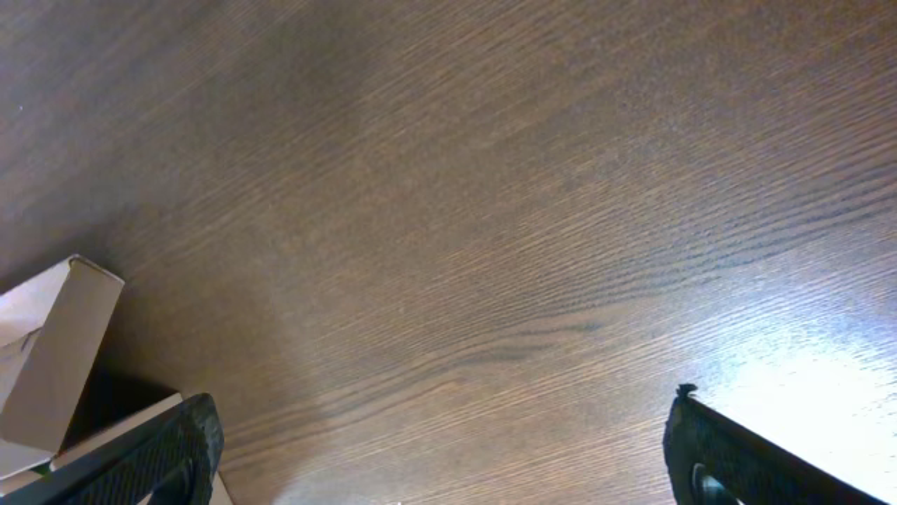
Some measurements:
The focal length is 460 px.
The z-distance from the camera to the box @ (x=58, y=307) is 30.9 cm.
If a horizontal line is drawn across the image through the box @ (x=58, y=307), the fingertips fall below it.
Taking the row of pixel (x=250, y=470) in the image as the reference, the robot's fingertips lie above it.
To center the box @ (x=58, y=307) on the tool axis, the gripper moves 26.6 cm left and 9.3 cm down.
